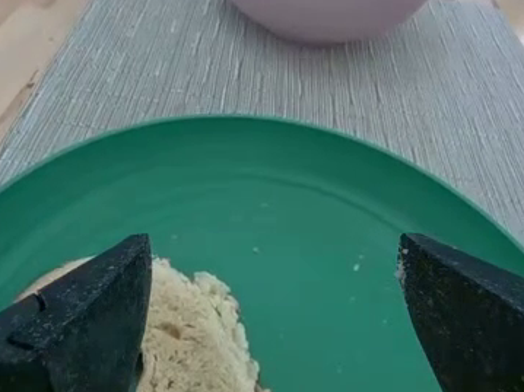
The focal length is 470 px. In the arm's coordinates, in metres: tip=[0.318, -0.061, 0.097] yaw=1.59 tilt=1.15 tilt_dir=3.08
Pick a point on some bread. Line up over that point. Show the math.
Bread: at (193, 343)
Where the gripper would land: (231, 374)
Error right in the picture ≈ -0.014 m
Error up in the picture ≈ 0.009 m
Picture right, in the arm's axes = (cos(yaw), sin(yaw)) = (cos(1.59), sin(1.59)) = (-0.019, 1.000)
Picture up, in the arm's axes = (-sin(yaw), cos(yaw)) = (-1.000, -0.019)
Move = error right × picture right + error up × picture up = -0.014 × (-0.019, 1.000) + 0.009 × (-1.000, -0.019) = (-0.009, -0.014) m
Goal = tip + move = (0.318, -0.061) + (-0.009, -0.014) = (0.309, -0.075) m
Distance to move = √((-0.009)² + (-0.014)²) = 0.017 m
Lined up before the move (within 0.02 m)? 0.017 < 0.02, so yes
